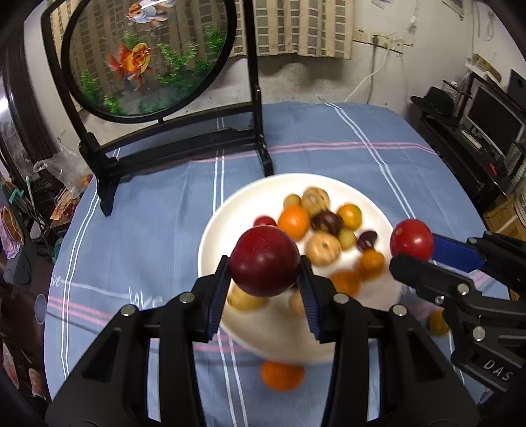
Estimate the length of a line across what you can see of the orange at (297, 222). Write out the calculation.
True size ~ 3.8 cm
Edges: (283, 210), (306, 231)
Size in the image = sqrt((306 - 283)**2 + (231 - 210)**2) = 31 px
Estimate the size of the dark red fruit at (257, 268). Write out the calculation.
True size ~ 3.8 cm
Edges: (239, 287), (289, 237)
Size in the image = sqrt((289 - 239)**2 + (287 - 237)**2) = 71 px
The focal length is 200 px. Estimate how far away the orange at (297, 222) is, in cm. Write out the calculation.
Distance = focal length * true size / size in the image = 200 * 3.8 / 31 = 24.5 cm
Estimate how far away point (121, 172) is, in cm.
35.0
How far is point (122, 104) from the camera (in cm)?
24.7
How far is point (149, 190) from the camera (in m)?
0.346
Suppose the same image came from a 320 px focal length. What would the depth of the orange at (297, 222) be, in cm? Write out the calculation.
Distance = focal length * true size / size in the image = 320 * 3.8 / 31 = 39.2 cm
